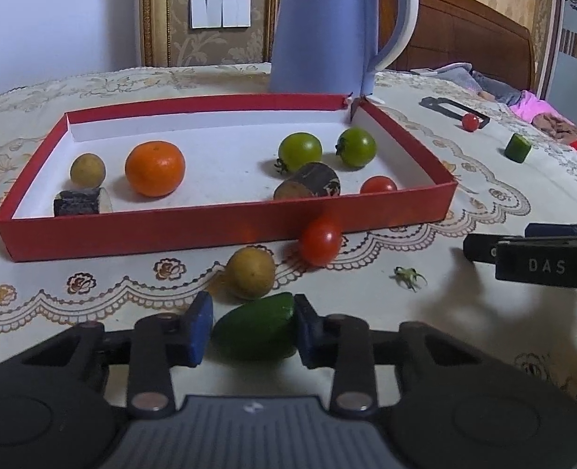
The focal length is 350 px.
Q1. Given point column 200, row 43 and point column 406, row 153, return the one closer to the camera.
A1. point column 406, row 153

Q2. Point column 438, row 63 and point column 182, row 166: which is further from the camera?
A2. point column 438, row 63

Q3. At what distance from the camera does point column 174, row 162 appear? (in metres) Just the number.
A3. 0.225

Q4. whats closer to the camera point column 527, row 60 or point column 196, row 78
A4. point column 196, row 78

